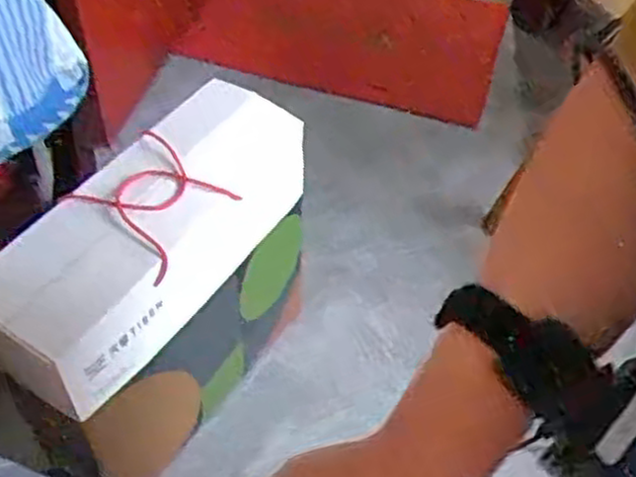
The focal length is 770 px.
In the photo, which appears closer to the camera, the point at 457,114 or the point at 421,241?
the point at 421,241

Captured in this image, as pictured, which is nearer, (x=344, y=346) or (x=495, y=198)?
(x=344, y=346)

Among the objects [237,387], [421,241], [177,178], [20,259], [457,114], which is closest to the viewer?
[20,259]

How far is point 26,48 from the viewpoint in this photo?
3.661ft

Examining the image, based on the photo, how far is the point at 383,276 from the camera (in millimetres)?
1384

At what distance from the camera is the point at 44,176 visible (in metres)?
1.248

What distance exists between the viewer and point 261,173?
3.255 ft

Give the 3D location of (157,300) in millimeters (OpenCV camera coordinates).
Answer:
(-183, 71, 886)

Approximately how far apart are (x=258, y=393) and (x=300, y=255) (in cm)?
25.8

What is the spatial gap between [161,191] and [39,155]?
37.6 centimetres

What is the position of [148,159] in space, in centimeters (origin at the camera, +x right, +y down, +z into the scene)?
(-20.9, -9.8, 96.0)

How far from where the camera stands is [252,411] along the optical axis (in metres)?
1.212

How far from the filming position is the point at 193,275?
0.931 m

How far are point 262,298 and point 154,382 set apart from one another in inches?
8.69

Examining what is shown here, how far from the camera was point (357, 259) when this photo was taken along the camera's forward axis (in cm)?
138.5

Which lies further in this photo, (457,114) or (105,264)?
(457,114)

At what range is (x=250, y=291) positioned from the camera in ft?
4.246

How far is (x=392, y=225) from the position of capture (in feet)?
4.708

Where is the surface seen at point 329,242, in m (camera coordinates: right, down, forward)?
(0.021, 0.007, 1.390)

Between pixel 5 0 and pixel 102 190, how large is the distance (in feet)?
1.110

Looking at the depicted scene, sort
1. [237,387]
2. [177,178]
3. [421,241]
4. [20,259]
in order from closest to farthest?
1. [20,259]
2. [177,178]
3. [237,387]
4. [421,241]

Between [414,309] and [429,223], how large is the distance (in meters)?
0.182

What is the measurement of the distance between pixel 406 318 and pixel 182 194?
0.554 m
